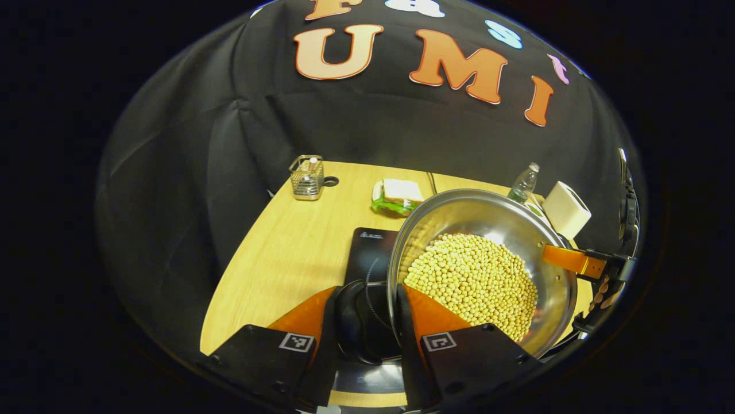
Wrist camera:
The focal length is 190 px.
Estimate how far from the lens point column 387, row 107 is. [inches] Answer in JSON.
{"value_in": 20.9}

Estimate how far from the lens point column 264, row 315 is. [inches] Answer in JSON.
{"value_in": 8.9}

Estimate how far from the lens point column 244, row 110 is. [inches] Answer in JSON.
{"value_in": 20.6}

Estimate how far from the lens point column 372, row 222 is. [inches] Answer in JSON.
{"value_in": 16.6}

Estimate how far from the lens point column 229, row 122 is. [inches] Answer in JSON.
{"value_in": 19.2}

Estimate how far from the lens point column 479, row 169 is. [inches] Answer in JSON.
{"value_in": 25.7}

